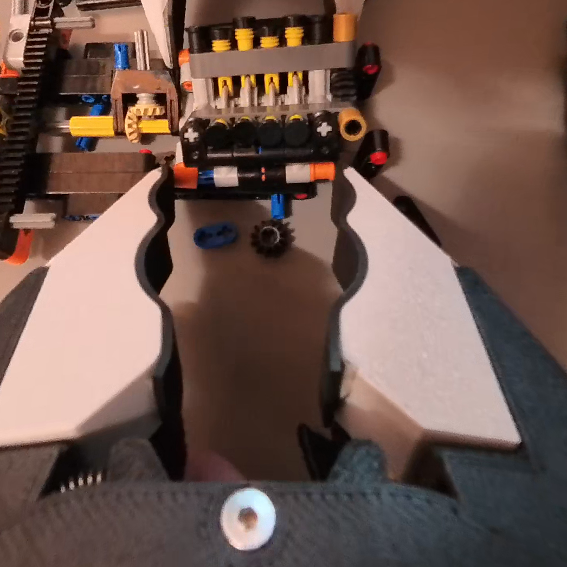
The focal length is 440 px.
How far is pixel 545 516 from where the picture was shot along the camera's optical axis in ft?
0.20

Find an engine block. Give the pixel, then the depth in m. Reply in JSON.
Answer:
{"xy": [269, 90], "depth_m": 0.134}

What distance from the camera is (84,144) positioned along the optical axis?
15.5 centimetres

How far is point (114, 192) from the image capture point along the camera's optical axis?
0.14 meters

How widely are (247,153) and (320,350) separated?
69 millimetres

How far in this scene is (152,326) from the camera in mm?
78

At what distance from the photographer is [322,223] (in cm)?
15.7

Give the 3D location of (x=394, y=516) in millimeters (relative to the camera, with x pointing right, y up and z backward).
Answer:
(12, -25, -55)

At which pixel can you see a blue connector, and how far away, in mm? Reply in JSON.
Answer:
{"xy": [214, 234], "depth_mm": 151}

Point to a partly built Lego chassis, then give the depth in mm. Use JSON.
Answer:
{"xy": [69, 141], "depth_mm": 157}

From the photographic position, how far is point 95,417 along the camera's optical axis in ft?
0.21

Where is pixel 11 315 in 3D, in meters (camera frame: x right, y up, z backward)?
(-0.050, -0.005, -0.078)

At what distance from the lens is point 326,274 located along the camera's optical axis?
155 mm

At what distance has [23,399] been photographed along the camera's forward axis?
6.7cm

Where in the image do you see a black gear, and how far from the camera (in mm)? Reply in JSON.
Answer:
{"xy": [269, 238], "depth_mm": 152}

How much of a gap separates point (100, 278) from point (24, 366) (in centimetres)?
2.2

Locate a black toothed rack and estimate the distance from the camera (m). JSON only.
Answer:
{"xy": [24, 124], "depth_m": 0.139}
